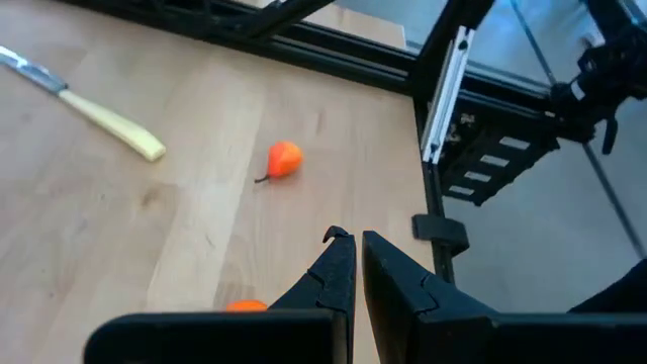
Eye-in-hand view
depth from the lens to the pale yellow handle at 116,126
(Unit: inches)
Maybe 11.1 in.
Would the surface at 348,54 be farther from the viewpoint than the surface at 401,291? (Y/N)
Y
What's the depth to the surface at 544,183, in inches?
The camera is 66.3 in from the surface at 544,183.
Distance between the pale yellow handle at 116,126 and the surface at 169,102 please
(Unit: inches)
I'd say 2.3 in.
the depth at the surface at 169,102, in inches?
Looks like 12.8 in.
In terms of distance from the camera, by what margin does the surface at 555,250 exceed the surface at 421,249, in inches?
It's 44.7 in farther away.
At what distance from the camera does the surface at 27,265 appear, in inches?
It's 8.6 in away.
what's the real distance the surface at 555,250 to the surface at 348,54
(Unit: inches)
Somewhere around 58.8 in.
